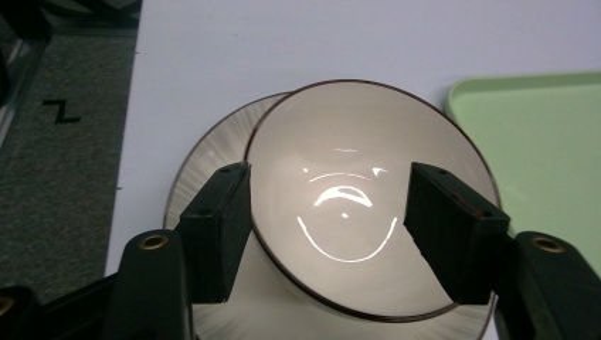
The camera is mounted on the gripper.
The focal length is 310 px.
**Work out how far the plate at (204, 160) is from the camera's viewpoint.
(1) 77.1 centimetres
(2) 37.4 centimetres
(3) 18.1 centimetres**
(3) 18.1 centimetres

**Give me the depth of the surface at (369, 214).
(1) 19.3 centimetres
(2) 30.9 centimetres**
(1) 19.3 centimetres

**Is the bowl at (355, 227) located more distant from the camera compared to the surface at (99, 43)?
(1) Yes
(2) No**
(2) No

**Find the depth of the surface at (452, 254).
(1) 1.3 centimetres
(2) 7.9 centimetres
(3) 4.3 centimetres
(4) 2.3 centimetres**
(2) 7.9 centimetres

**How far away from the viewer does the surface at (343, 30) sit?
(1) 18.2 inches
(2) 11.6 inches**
(2) 11.6 inches

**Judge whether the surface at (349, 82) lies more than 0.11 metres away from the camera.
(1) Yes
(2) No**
(1) Yes

